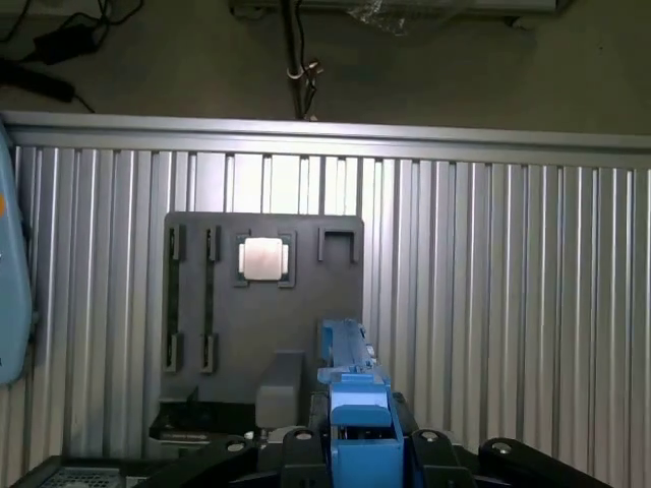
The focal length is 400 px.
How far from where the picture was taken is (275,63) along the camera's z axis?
1266 millimetres

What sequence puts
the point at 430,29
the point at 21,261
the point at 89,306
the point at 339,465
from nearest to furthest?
the point at 339,465, the point at 21,261, the point at 89,306, the point at 430,29

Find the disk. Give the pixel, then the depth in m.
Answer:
(356, 401), 0.109 m

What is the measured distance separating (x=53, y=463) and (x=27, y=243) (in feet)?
0.724

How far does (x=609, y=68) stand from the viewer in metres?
1.321

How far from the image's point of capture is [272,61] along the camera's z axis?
4.153 ft

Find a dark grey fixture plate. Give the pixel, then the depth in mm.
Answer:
(264, 336), 408 mm

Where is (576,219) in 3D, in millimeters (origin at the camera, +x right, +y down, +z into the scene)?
(276, -33, 436)

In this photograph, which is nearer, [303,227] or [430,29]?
[303,227]

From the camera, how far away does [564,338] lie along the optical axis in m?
0.429

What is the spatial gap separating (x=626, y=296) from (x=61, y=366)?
1.986 feet

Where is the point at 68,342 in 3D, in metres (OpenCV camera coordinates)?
(-0.266, 0.097, 0.411)

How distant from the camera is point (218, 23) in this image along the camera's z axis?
126.1 cm

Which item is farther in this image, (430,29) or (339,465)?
(430,29)

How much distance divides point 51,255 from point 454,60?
1.286 m

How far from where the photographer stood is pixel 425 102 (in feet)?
4.197

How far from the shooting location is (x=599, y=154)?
0.440 meters

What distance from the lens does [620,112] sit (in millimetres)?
1315

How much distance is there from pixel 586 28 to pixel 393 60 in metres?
0.670
